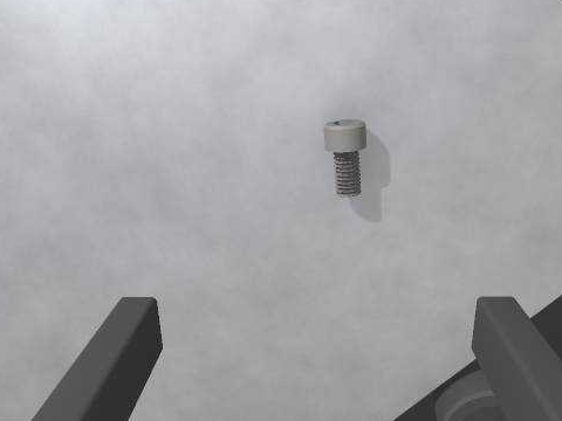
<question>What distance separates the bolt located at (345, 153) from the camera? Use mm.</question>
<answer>377 millimetres.</answer>
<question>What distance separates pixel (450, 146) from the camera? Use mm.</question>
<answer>391 millimetres.</answer>
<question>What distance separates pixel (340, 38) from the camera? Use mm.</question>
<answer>374 millimetres.</answer>
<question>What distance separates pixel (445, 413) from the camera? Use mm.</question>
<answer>455 millimetres.</answer>
